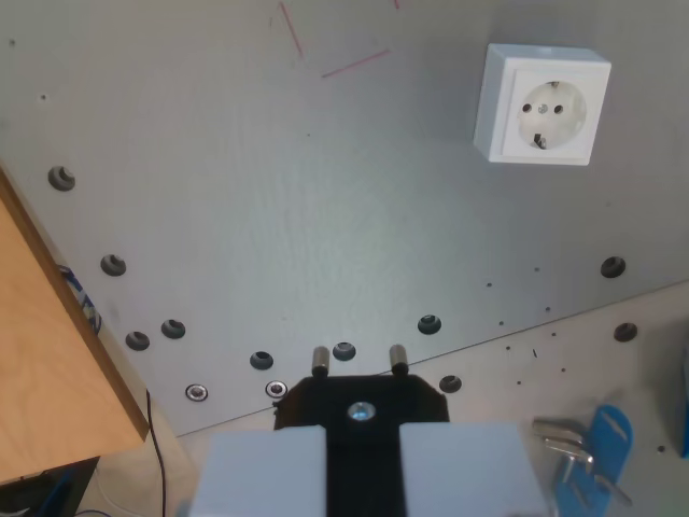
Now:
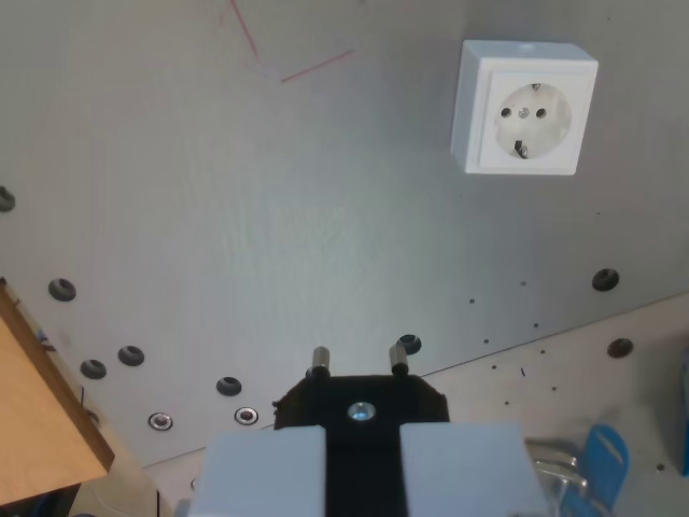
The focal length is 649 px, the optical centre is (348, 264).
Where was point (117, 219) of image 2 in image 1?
[168, 200]
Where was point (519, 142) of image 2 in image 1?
[538, 135]
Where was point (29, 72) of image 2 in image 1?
[96, 64]
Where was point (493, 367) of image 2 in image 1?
[507, 348]
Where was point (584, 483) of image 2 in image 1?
[589, 459]
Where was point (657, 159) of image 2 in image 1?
[662, 155]
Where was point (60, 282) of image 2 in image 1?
[111, 259]
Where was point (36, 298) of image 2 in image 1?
[87, 273]
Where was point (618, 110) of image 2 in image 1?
[628, 109]
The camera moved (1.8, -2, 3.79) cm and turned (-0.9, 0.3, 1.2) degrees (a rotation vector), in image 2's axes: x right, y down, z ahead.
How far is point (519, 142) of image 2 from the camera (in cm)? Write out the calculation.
Same point in image 1: (538, 135)
Lens distortion: small
Corrected for the turn = (538, 135) rotated by (0.9, -0.3, -1.2) degrees = (532, 121)
Disparity in y = 121 - 142 = -21 px
Pixels from centre = 121 - 264 = -143 px
Depth = (focal length · move down - pixels from centre · move ahead) / disparity = (649 · (-2) - (-143) · 3.79) / (-21) = (-1298 - (-541.97)) / (-21) = -756.03 / (-21) = 36.0 cm
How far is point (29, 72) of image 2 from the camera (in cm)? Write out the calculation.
Same point in image 1: (96, 64)
Lens distortion: small
Corrected for the turn = (96, 64) rotated by (0.9, -0.3, -1.2) degrees = (87, 58)
Disparity in x = 87 - 29 = 58 px
Pixels from centre = 87 - 348 = -261 px
Depth = (focal length · move right - pixels from centre · move ahead) / disparity = (649 · 1.8 - (-261) · 3.79) / 58 = (1168.2 - (-989.19)) / 58 = 2157.39 / 58 = 37.2 cm
